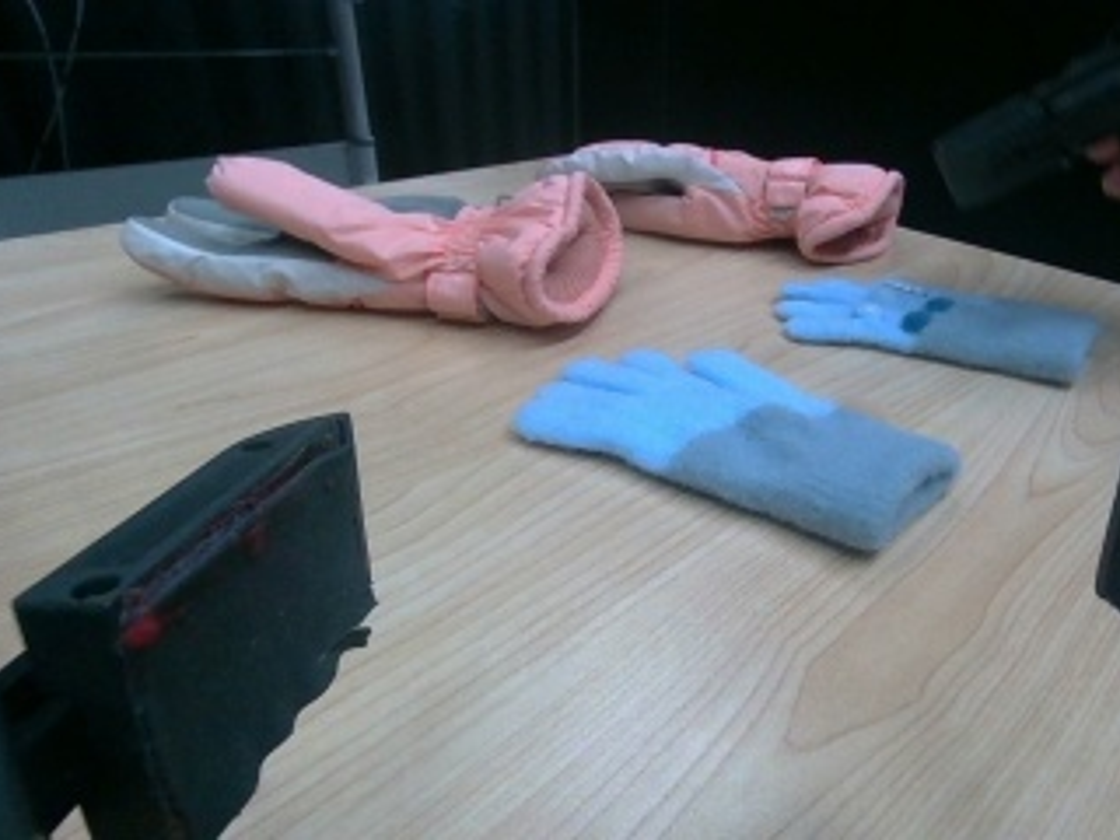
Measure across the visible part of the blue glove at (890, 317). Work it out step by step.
True size ≈ 13.2 cm
Edges: (778, 299), (1086, 350)
Size in pixels = √((1086 − 778)² + (350 − 299)²) = 312 px
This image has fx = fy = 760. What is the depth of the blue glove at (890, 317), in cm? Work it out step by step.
Distance = focal length × true size / size in pixels = 760 × 13.2 / 312 = 32.2 cm
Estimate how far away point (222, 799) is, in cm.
6.6
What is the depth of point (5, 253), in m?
0.38
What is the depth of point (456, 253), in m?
0.31
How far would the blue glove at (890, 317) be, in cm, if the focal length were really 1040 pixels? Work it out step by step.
Distance = focal length × true size / size in pixels = 1040 × 13.2 / 312 = 44.0 cm
